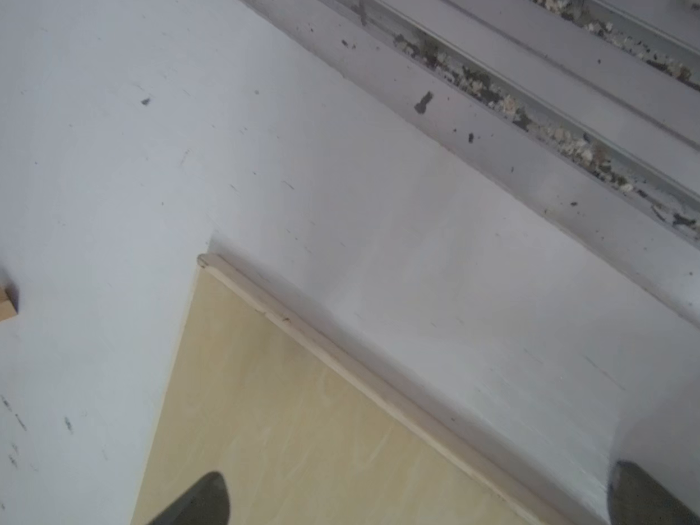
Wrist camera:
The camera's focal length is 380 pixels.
Q1. Is distance camera to the point at (179, 172) smaller than 60 millimetres?
A1. No.

Q2. Tell me the distance between the camera and the point at (625, 218). Use mm.
A2. 89 millimetres.

Q3. Give me the depth of the point at (175, 355). Use mm.
A3. 155 millimetres.

